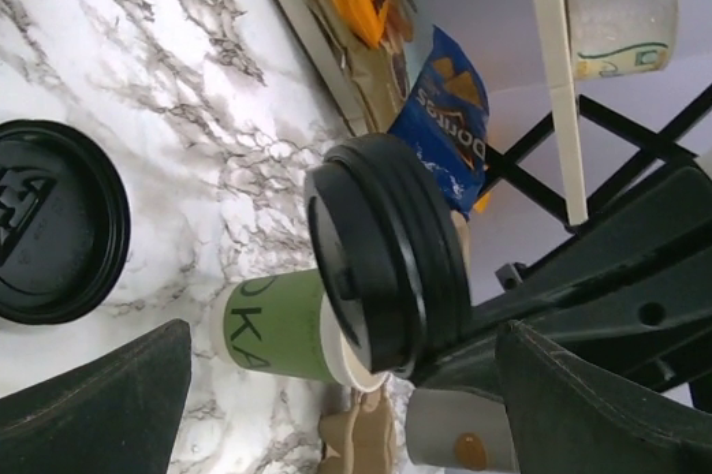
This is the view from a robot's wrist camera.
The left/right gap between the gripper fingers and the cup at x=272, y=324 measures 5 centimeters left.
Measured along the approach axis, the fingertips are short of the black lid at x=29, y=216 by 9 centimeters.
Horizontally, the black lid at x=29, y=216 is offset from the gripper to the left.
